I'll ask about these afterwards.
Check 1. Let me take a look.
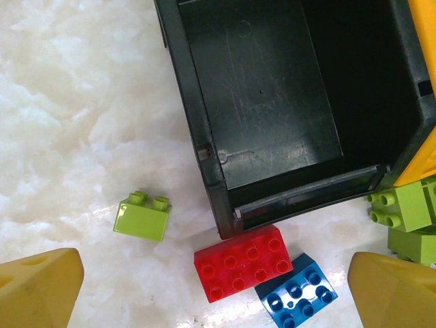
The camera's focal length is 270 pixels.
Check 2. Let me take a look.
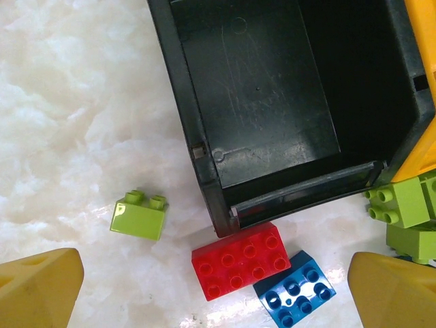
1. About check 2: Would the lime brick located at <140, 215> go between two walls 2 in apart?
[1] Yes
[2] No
1
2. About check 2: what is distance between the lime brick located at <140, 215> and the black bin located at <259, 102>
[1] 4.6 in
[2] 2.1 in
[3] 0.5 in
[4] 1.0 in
1
